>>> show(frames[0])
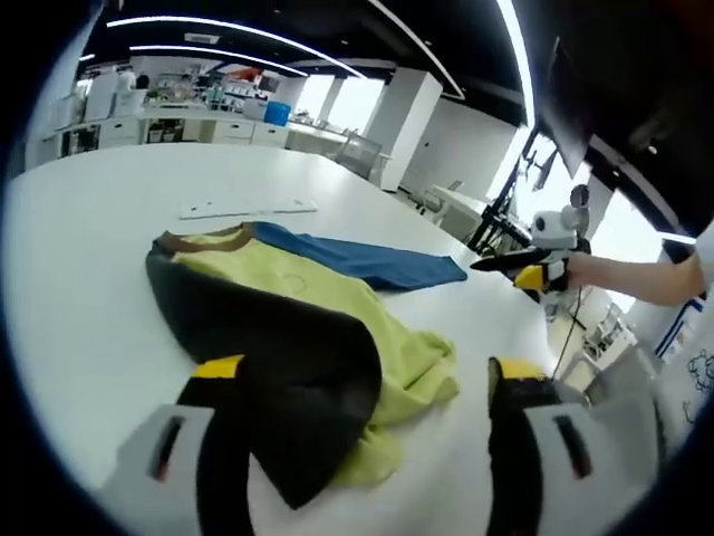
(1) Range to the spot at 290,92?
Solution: 18.7 feet.
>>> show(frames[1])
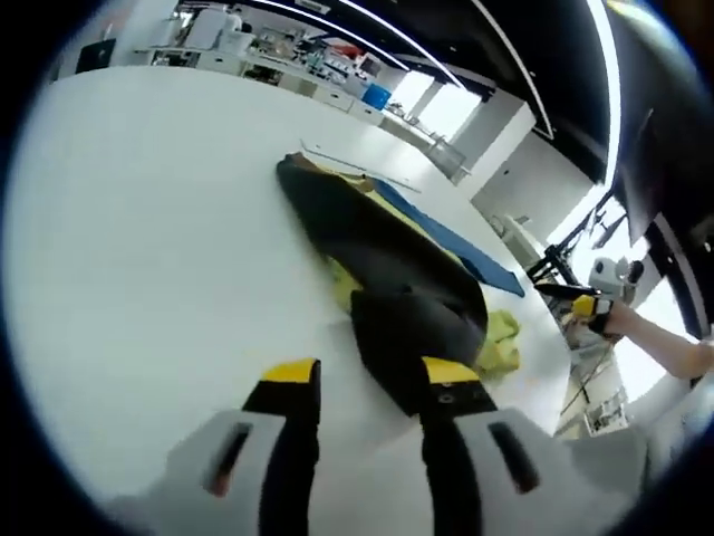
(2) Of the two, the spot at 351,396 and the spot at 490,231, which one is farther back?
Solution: The spot at 490,231.
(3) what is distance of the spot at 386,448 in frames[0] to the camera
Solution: 0.4 feet.
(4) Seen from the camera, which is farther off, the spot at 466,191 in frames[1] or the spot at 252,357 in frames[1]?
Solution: The spot at 466,191 in frames[1].
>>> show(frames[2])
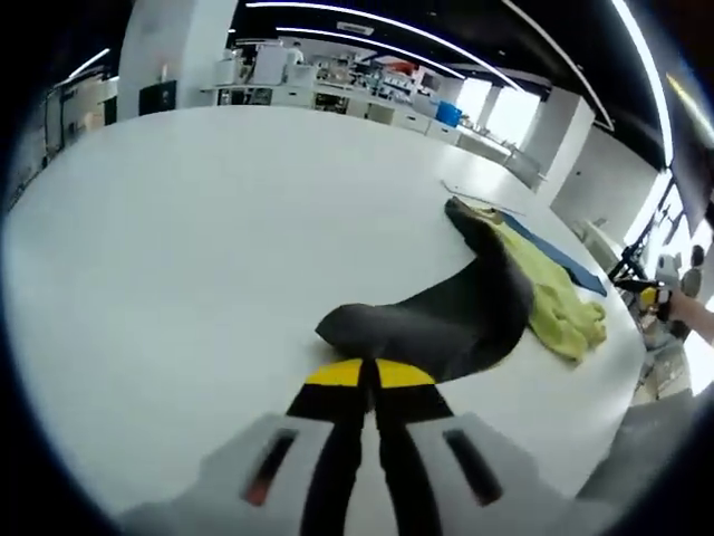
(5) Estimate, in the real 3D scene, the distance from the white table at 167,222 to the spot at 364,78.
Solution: 20.5 feet.
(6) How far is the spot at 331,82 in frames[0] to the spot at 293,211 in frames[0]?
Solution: 22.4 feet.
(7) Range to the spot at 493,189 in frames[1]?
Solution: 14.9 feet.
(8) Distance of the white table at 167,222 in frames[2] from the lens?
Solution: 0.7 feet.
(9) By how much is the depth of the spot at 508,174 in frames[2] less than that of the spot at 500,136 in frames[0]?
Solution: 9.2 feet.
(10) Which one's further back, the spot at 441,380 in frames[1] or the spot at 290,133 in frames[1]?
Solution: The spot at 290,133 in frames[1].
